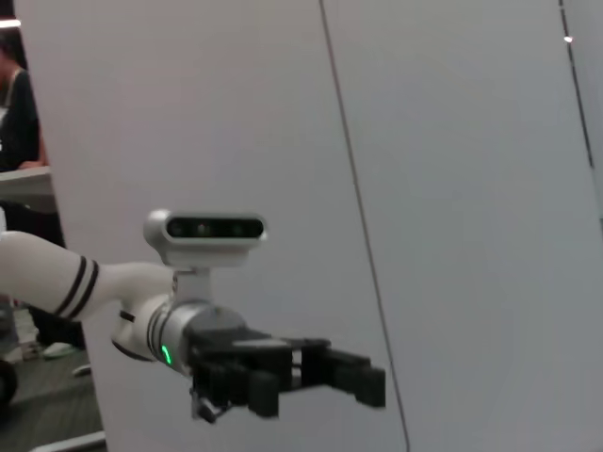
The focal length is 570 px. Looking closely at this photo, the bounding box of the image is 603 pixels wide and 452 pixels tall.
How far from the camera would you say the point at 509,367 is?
0.948 meters

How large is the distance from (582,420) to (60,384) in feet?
8.984

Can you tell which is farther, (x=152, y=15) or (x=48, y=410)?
(x=48, y=410)

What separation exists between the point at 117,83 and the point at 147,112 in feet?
0.191

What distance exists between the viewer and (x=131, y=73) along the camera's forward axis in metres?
0.839

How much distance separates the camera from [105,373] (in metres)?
0.842

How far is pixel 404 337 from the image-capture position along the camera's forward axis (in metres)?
0.921

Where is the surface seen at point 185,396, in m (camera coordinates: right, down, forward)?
(-0.184, 0.255, 0.861)

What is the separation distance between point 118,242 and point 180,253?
12.11 inches

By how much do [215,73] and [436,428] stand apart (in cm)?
66.0

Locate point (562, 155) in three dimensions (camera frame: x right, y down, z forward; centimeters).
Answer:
(42.0, -11.8, 94.7)

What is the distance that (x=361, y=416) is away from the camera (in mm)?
911

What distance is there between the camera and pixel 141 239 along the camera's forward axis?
0.848 meters

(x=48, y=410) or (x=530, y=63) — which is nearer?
(x=530, y=63)

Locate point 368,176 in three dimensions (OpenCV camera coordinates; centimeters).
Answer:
(9.7, -8.1, 90.3)

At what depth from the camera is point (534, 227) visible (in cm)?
94.7

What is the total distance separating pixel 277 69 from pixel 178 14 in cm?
16.3

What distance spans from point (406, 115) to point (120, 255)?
48.9 centimetres

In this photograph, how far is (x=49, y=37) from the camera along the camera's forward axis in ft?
2.694

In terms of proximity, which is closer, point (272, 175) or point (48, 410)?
point (272, 175)

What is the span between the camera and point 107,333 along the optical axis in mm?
838
